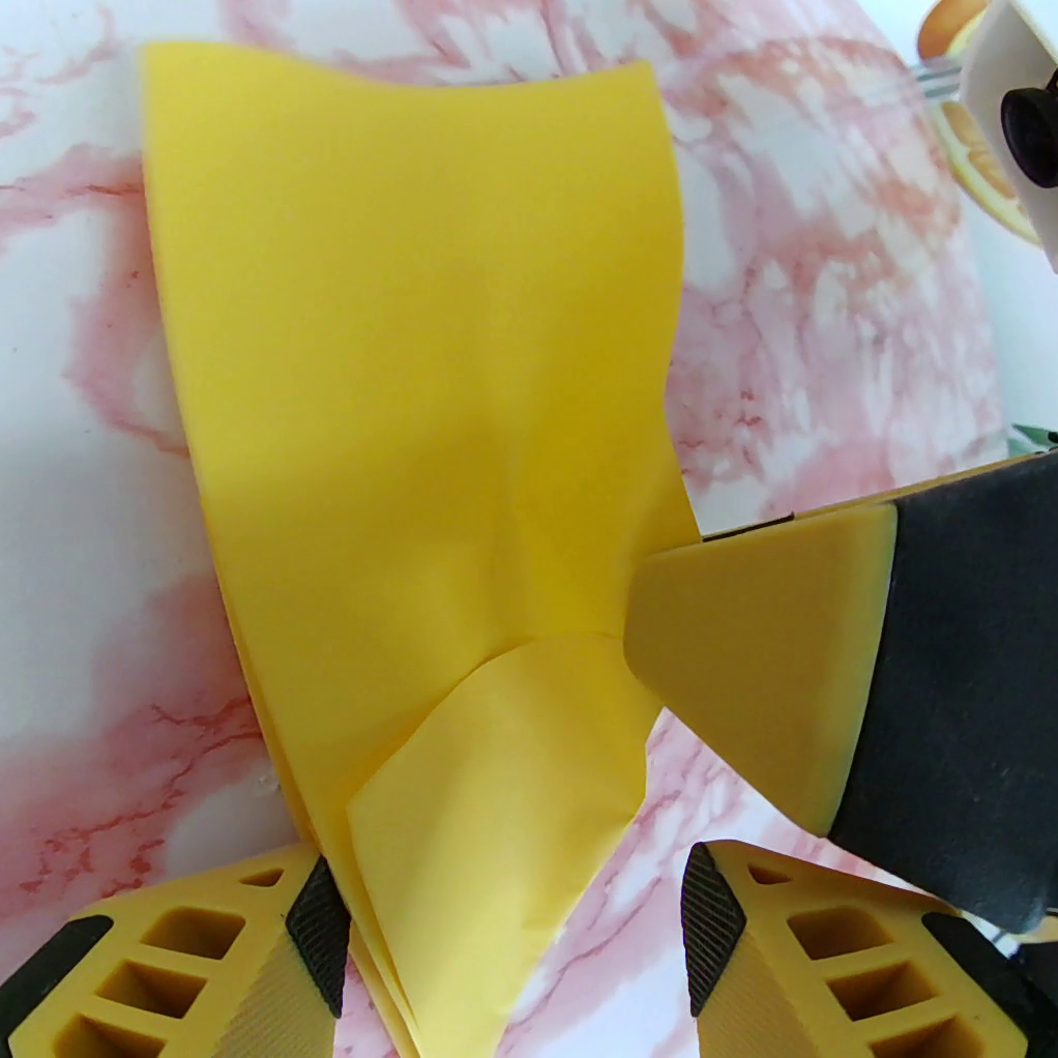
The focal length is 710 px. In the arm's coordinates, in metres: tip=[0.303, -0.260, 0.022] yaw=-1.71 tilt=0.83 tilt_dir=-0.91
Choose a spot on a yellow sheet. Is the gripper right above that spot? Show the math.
Yellow sheet: at (421, 290)
Going straight down, the gripper lands at: (423, 831)
Offset right in the picture ≈ -0.003 m
Offset up in the picture ≈ 0.084 m
Picture right, in the arm's axes = (cos(yaw), sin(yaw)) = (cos(-1.71), sin(-1.71)) = (-0.139, -0.990)
Picture up, in the arm's axes = (-sin(yaw), cos(yaw)) = (0.990, -0.139)
Move = offset right × picture right + offset up × picture up = -0.003 × (-0.139, -0.990) + 0.084 × (0.990, -0.139) = (0.084, -0.009) m
Target = tip + move = (0.303, -0.260) + (0.084, -0.009) = (0.387, -0.269) m
Length of the move = √(0.084² + (-0.009)²) = 0.084 m
Lined up (within 0.02 m)? 0.084 ≥ 0.02, so no
